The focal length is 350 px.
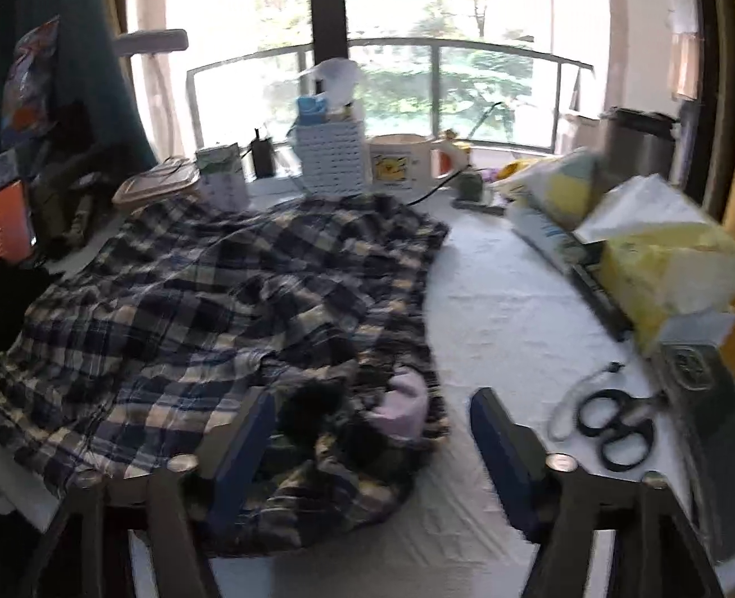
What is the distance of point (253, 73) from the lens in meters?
1.74

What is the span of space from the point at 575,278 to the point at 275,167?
48.5 centimetres

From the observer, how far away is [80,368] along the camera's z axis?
19.6cm

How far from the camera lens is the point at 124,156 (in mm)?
508

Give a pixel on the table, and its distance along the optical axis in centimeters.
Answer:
(493, 313), 26.3 centimeters

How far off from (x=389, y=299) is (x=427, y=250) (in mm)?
89

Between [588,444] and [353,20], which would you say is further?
[353,20]

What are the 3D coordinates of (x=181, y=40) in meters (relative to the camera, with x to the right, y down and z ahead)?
(-0.293, -0.406, 0.370)

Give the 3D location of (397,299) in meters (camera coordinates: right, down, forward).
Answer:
(0.022, 0.000, 0.259)

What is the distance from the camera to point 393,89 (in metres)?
1.83

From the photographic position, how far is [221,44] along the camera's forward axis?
158.9cm

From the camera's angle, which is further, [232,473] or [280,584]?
[280,584]

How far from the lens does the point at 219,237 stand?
40.7cm

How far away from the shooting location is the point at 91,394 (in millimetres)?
191

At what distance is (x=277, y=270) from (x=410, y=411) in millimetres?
190

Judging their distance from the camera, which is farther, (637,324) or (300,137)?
(300,137)

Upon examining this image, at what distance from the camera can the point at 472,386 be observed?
0.685 feet

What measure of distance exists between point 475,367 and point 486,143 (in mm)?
2162
